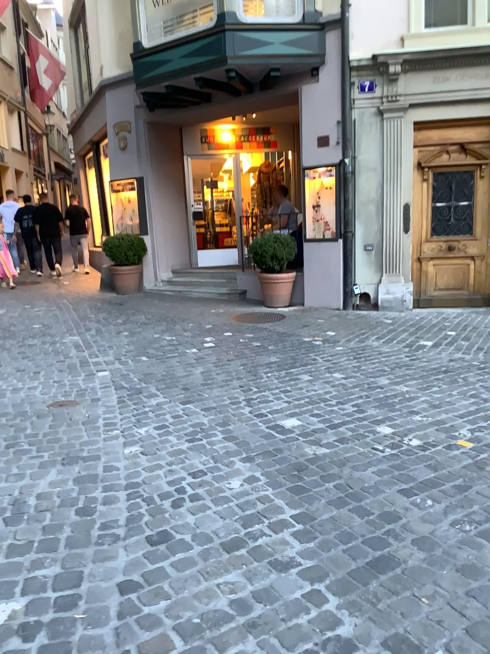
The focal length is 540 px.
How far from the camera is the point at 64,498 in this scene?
248 centimetres

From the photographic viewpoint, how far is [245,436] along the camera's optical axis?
3.16 m

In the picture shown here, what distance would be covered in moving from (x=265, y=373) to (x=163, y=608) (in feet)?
9.35

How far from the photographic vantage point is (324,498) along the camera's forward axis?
2.40 metres

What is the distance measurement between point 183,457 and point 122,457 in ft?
1.08

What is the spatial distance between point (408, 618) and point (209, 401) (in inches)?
91.3

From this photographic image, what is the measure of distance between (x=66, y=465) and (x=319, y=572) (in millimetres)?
1525

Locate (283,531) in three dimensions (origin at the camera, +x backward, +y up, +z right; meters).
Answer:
(-2.14, -0.83, 0.16)

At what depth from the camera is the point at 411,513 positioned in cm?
225

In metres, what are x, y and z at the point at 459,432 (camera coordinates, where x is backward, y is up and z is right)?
(-3.14, -0.65, 1.25)

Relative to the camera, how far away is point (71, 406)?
375 cm

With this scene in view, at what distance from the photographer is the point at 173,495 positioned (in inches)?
97.0

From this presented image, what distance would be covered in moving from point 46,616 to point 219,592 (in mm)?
558

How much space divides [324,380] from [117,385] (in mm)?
1613

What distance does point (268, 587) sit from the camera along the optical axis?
1812 millimetres

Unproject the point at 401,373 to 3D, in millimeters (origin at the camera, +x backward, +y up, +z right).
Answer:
(-4477, -438, 1292)

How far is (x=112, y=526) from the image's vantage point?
2229 mm

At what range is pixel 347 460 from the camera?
9.20ft
